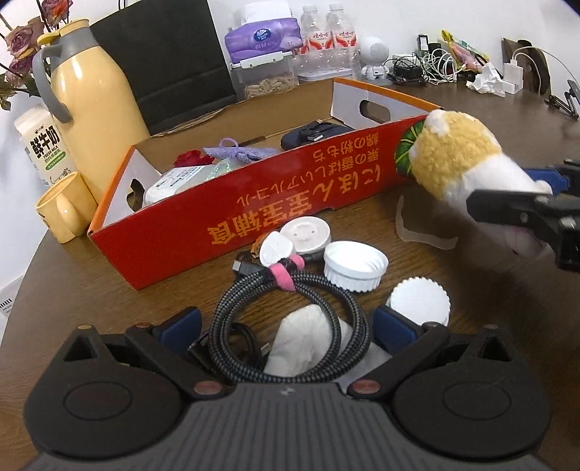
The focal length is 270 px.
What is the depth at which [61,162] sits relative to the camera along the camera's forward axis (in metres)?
0.359

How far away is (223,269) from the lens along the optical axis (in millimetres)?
209

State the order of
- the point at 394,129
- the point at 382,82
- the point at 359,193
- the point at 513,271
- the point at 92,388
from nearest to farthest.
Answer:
the point at 92,388, the point at 513,271, the point at 394,129, the point at 359,193, the point at 382,82

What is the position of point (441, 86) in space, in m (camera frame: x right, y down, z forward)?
(0.389, -0.395, 0.521)

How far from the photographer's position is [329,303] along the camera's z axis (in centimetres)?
16.1

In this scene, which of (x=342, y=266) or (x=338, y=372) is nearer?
(x=338, y=372)

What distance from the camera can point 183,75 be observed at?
401 mm

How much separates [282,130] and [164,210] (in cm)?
27.8

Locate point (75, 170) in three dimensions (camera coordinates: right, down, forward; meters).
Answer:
(-0.411, -0.140, 0.390)

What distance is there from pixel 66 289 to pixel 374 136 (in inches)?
14.19

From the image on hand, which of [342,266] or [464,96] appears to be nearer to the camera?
[342,266]

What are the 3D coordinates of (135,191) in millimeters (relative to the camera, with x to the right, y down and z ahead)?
(-174, -58, 269)

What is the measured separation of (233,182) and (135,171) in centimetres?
19.6

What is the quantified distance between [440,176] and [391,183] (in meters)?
0.097

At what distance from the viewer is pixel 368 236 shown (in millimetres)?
203

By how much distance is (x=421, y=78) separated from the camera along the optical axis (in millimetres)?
538

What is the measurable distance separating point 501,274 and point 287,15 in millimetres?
542

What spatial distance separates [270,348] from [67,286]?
0.884ft

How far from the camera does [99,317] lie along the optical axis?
7.74 inches

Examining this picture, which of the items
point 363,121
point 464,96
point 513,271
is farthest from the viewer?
point 464,96

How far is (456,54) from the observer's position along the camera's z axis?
1.730 feet

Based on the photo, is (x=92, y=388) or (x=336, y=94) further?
(x=336, y=94)

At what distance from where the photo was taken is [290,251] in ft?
0.617
